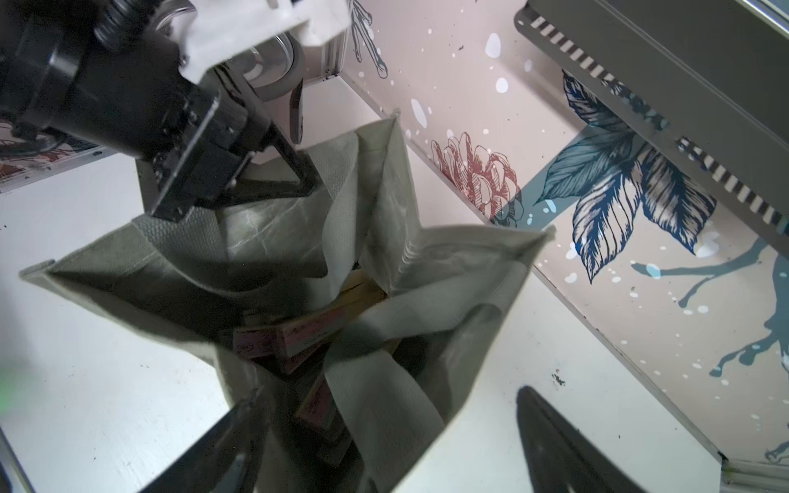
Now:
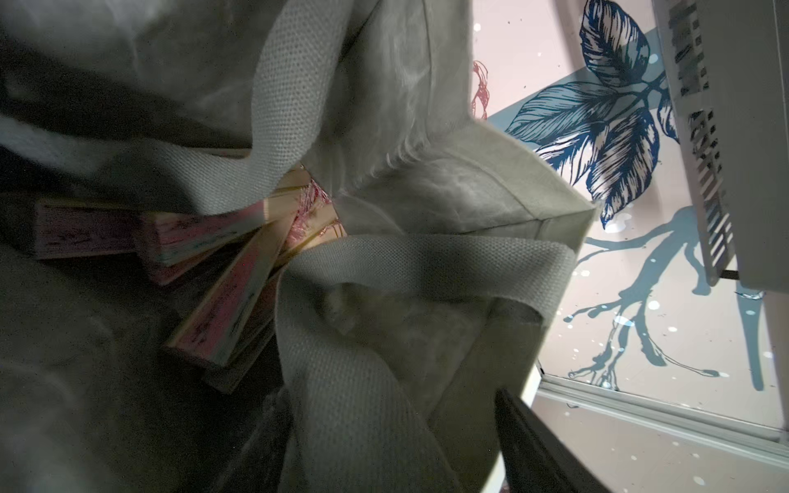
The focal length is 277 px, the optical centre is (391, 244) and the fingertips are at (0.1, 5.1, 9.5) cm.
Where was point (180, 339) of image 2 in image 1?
[301, 411]
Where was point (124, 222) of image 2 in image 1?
[268, 335]
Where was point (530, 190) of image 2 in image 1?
[496, 241]
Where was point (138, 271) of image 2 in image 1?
[275, 366]
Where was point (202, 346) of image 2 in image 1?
[315, 415]
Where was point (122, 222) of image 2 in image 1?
[267, 335]
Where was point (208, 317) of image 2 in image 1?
[316, 396]
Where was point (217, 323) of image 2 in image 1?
[322, 399]
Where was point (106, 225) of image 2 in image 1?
[260, 339]
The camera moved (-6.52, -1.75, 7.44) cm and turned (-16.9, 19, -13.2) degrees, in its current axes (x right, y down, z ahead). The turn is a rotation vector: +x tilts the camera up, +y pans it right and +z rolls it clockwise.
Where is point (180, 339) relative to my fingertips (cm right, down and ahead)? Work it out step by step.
Same point in image 1: (301, 411)
Lens distortion: small, but non-square pixels can throw off triangulation
Estimated depth ≈ 17.1 cm
Right of the camera ≈ -13.1 cm
Down from the camera ≈ 5.5 cm
Offset = (right, down, depth) - fingertips = (-13.1, 5.5, 17.1) - (0.1, 5.1, 9.5) = (-13.2, 0.4, 7.6) cm
Between the fingers? no
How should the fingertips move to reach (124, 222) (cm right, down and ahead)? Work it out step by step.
Same point in image 1: (268, 335)
Lens distortion: small
Without the rotation = (268, 335) rotated by (16.9, -19, 13.2) degrees = (130, 214)
Parallax in y = 214 - 222 = -8 px, too small to triangulate
Estimated depth ≈ 16.4 cm
Right of the camera = (x - centre x) * depth / focal length = (124 - 391) * 16.4 / 277 = -15.8 cm
Down from the camera = (y - centre y) * depth / focal length = (222 - 244) * 16.4 / 277 = -1.3 cm
Offset = (right, down, depth) - fingertips = (-15.8, -1.3, 16.4) - (0.1, 5.1, 9.5) = (-15.9, -6.4, 6.9) cm
Between the fingers? no
